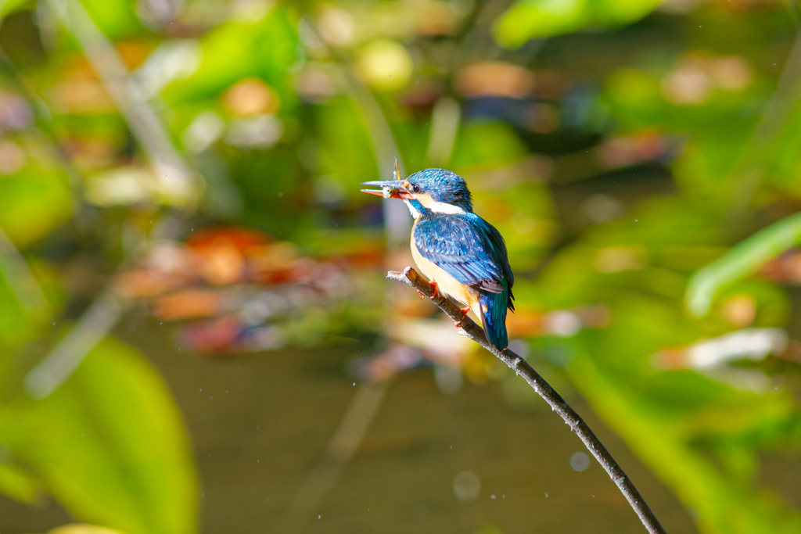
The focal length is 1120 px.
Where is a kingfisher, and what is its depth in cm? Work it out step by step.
Pixel: (456, 246)
Opposite edges: (396, 165), (507, 345)
Apparent span = √((507 − 396)² + (345 − 165)²) = 211 px
Actual span ≈ 13.0 cm
Distance = focal length × actual span ÷ apparent span = 1120 × 13.0 ÷ 211 = 69.0 cm
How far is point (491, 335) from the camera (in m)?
0.674
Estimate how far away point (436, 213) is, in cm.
70.3
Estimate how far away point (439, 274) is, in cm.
68.8
